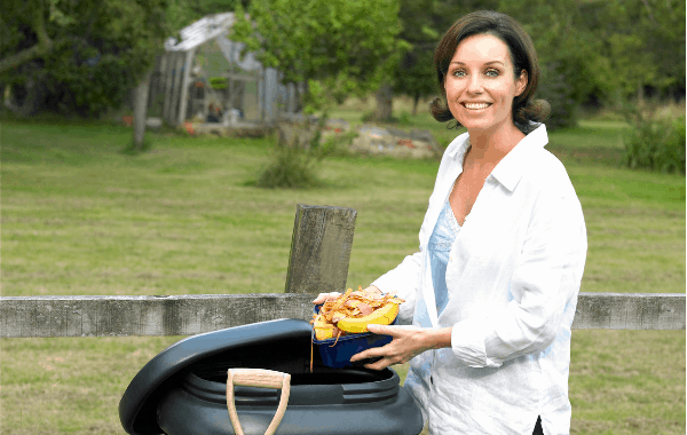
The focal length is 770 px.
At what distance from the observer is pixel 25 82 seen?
95.8ft

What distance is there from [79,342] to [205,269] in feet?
7.45

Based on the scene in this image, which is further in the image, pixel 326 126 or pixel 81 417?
pixel 326 126

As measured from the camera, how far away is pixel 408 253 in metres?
8.80

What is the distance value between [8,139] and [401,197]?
12.8 m

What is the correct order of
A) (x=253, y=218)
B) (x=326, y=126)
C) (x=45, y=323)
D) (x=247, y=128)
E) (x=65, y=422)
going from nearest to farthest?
(x=45, y=323), (x=65, y=422), (x=253, y=218), (x=326, y=126), (x=247, y=128)

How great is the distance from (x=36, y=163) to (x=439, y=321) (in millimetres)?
16653

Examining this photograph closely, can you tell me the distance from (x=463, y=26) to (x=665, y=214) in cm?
1205

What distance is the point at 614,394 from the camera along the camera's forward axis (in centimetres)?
494

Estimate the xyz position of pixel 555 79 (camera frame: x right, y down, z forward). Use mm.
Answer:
(8480, -5509, 30797)

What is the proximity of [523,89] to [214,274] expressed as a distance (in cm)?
612

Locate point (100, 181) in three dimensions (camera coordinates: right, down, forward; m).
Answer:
(-4.53, -0.67, 14.35)

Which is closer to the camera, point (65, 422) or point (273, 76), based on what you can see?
point (65, 422)

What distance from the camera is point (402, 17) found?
35250 mm

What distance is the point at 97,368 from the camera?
5.11 meters

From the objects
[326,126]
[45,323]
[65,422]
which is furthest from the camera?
[326,126]

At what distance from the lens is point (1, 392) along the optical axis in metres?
4.54

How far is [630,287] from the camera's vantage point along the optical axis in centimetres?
757

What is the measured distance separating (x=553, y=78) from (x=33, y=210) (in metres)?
23.4

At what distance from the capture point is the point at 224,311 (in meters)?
2.46

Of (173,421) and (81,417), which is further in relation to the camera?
(81,417)

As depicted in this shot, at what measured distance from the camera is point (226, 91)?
2761 cm

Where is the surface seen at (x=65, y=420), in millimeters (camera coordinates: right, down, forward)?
(-1513, 1107, 4203)
